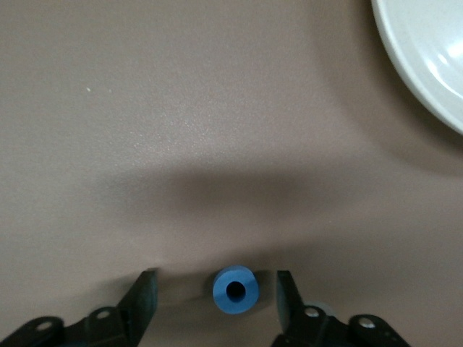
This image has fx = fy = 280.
Question: I'm trying to aim at the beige plate at [427, 65] — tell me the sideways and up/down shift. Tell me briefly.
Answer: Just 11.6 centimeters right and 12.4 centimeters up.

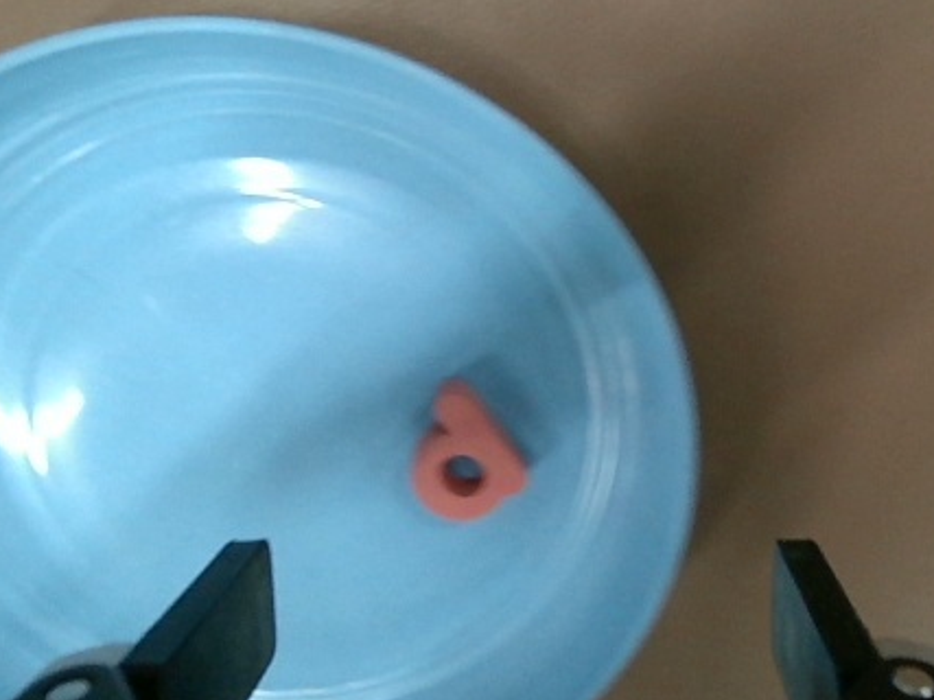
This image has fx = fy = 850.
Question: I'm trying to aim at the salmon-red letter at [464, 458] — tell me the sideways and up/down shift. Tell me briefly.
Answer: Just 1.8 centimeters left and 0.5 centimeters up.

